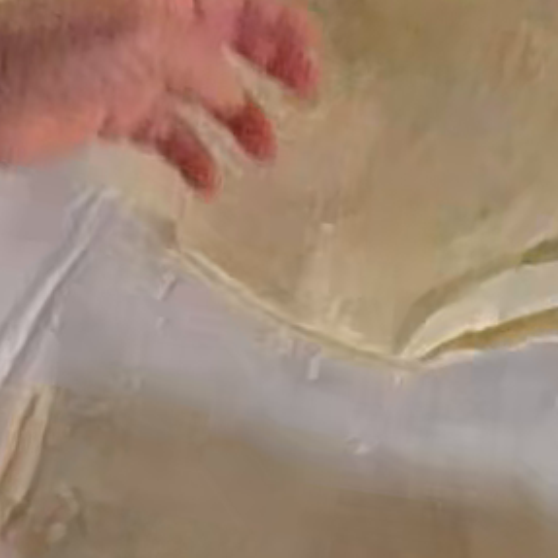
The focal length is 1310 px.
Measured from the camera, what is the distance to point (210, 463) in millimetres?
539

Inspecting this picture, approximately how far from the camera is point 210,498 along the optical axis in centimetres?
53.4

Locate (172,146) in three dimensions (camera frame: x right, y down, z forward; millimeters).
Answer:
(-41, -51, 510)

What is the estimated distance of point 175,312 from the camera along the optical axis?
558 millimetres

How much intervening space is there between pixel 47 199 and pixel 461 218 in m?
0.188

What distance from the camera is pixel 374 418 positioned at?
0.542 meters

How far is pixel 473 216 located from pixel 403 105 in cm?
5.8

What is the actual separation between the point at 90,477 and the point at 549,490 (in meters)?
0.185

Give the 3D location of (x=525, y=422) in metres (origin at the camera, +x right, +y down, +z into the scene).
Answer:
(0.102, 0.059, 0.537)

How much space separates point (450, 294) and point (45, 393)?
17.2cm

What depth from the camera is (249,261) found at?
56.3 centimetres

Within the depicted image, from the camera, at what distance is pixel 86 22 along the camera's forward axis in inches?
17.24

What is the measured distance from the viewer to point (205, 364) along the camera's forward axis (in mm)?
552

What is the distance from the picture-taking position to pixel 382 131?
22.38 inches

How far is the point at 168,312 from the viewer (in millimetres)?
557

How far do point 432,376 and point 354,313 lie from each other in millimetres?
42

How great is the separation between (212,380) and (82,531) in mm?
79

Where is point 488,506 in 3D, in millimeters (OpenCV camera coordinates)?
(85, 91, 529)
